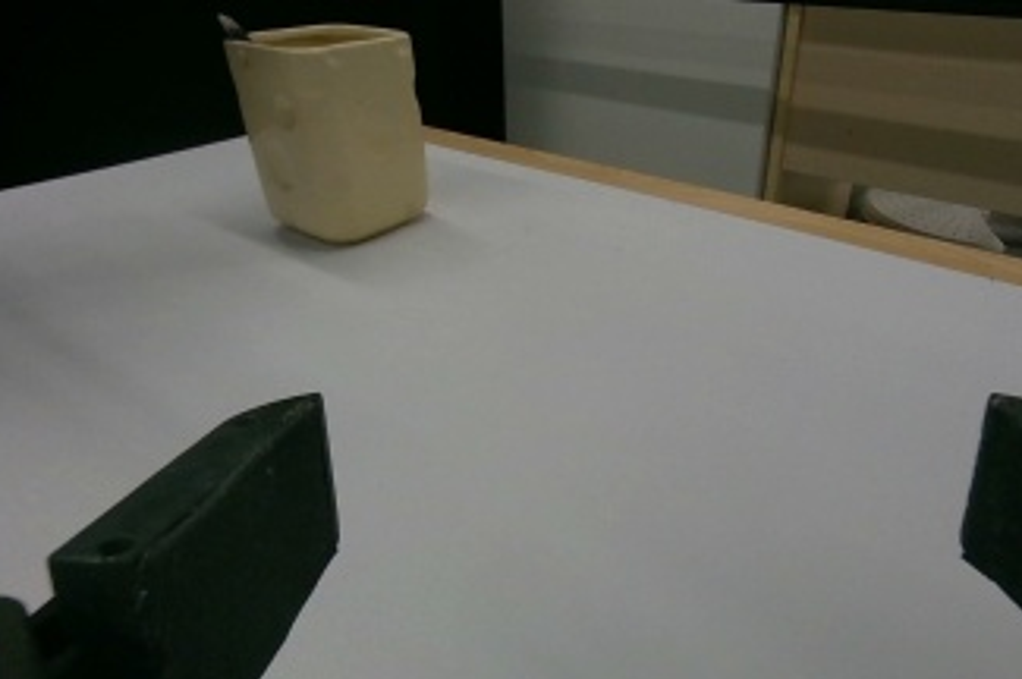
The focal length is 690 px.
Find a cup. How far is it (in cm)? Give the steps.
Position in the image: (331, 114)
Edges: (249, 143), (418, 122)
Size in the image = √((418 - 249)² + (143 - 122)²) = 170 px
Physical size ≈ 9.7 cm
Depth = focal length · physical size / size in the image = 690 · 9.7 / 170 = 39.4 cm
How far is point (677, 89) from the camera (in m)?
1.564
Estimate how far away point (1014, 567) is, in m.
0.086
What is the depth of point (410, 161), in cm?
41.6
